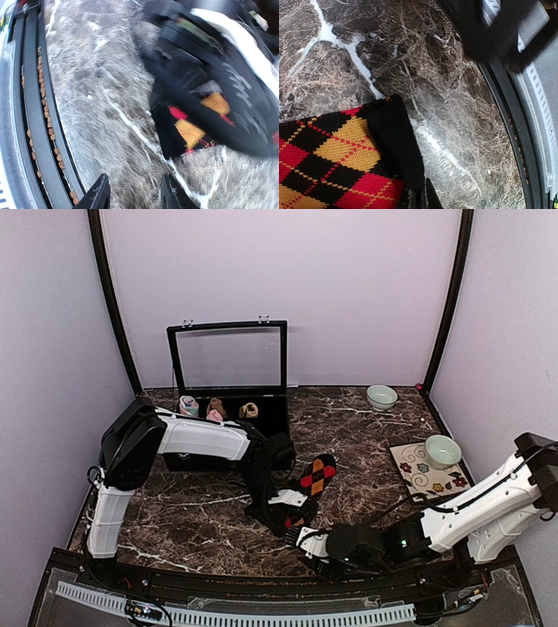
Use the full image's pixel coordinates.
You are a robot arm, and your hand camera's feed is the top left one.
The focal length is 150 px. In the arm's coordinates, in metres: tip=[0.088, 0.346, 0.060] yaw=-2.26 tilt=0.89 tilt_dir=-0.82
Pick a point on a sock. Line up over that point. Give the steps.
Sock: at (192, 128)
Spot straight below the gripper: (127, 176)
Error right in the picture ≈ 0.072 m
Error up in the picture ≈ 0.051 m
Picture right, in the arm's axes = (cos(yaw), sin(yaw)) = (cos(-2.26), sin(-2.26)) = (-0.636, -0.772)
Picture up, in the arm's axes = (-sin(yaw), cos(yaw)) = (0.772, -0.636)
Move = error right * picture right + error up * picture up = 0.072 * (-0.636, -0.772) + 0.051 * (0.772, -0.636) = (-0.006, -0.088) m
Goal = tip + move = (0.088, 0.346) + (-0.006, -0.088) = (0.082, 0.258) m
Distance to move = sqrt((-0.006)^2 + (-0.088)^2) = 0.088 m
Lined up before moving (within 0.02 m)? 0.088 >= 0.02, so no
